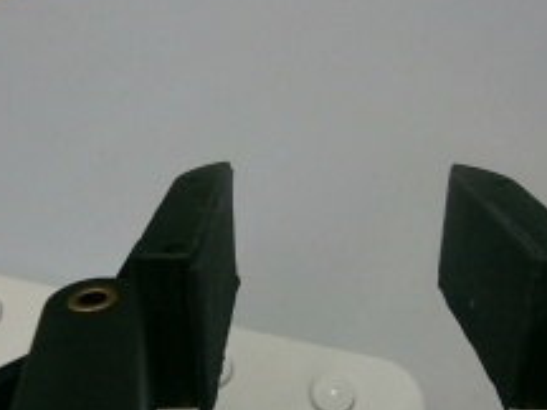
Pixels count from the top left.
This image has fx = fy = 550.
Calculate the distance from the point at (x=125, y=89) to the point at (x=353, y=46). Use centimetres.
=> ~14.3 centimetres.
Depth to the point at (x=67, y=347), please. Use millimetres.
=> ~67 millimetres.
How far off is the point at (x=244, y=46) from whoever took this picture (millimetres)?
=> ~350 millimetres.
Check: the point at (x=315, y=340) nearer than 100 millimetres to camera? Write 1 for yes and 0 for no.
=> 0
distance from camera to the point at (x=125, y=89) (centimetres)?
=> ~32.2 centimetres.
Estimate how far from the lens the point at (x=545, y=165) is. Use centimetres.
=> ~29.0 centimetres.
